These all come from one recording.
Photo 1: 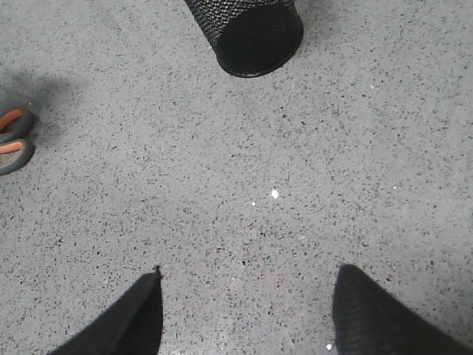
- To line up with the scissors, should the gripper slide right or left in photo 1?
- left
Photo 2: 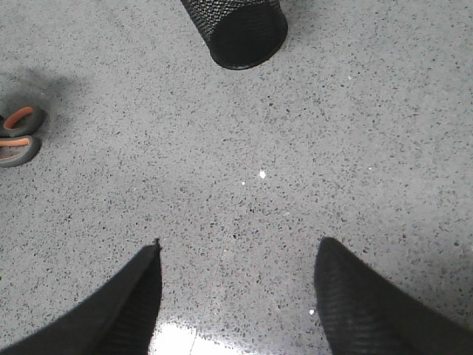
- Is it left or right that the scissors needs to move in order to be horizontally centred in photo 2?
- right
